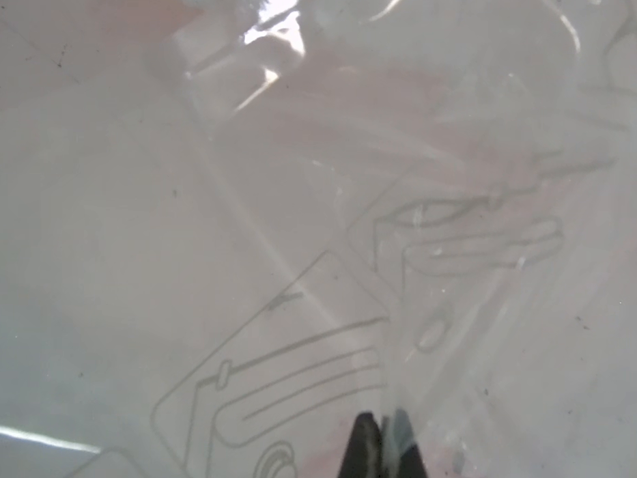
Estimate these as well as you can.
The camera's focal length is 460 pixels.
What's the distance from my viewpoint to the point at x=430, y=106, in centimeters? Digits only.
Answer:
17.6
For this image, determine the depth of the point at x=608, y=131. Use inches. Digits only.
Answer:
6.7
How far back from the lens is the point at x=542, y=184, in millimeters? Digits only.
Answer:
170
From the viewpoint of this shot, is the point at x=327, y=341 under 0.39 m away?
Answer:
yes
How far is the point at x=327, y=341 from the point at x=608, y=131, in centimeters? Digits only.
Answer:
13.6
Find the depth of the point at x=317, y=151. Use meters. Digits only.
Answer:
0.179
